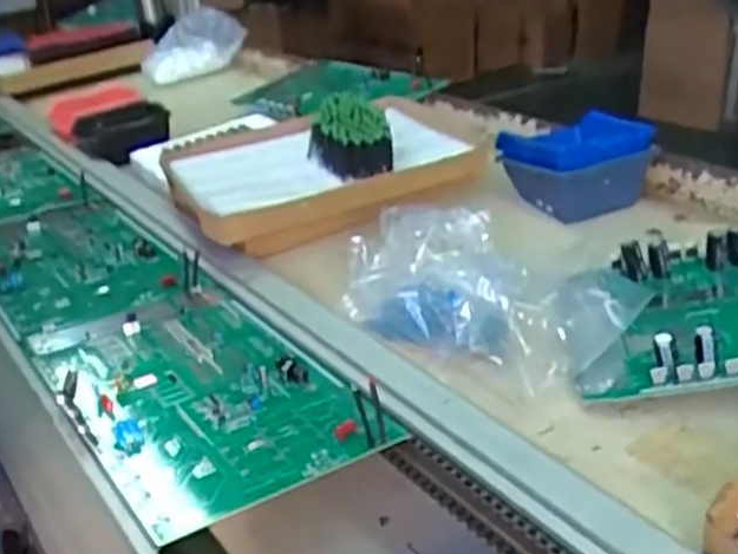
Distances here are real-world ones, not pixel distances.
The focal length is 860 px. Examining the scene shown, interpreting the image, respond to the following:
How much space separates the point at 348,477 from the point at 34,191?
0.710 metres

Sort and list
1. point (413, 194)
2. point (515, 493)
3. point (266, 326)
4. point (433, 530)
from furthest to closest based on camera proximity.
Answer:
1. point (413, 194)
2. point (266, 326)
3. point (433, 530)
4. point (515, 493)

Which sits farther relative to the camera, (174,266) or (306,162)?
(306,162)

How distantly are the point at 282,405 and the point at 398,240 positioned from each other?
18.7cm

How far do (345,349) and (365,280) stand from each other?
76mm

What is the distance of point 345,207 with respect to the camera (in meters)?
0.896

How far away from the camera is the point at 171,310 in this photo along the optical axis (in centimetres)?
80.3

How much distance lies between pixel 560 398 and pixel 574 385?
14mm

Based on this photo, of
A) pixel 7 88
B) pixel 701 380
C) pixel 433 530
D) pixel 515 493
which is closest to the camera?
pixel 515 493

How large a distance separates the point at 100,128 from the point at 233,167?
440 mm

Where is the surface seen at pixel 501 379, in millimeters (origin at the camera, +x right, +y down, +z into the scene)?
(102, 79, 666)

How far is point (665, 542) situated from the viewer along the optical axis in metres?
0.470

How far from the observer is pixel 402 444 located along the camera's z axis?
59.2 cm

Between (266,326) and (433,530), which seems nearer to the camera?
(433,530)

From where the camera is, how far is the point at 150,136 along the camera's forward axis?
126.5 cm

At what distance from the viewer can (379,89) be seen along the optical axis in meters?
1.321

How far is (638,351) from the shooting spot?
2.143 ft

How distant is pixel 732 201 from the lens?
2.825 feet

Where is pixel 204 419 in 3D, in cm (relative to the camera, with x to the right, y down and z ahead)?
(-11.9, 10.3, 62.1)

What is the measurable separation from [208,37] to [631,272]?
4.770ft

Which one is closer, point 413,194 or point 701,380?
point 701,380

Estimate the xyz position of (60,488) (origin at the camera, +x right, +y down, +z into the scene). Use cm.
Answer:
(-19.5, 13.4, 54.3)

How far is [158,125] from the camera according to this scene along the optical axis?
1220 millimetres
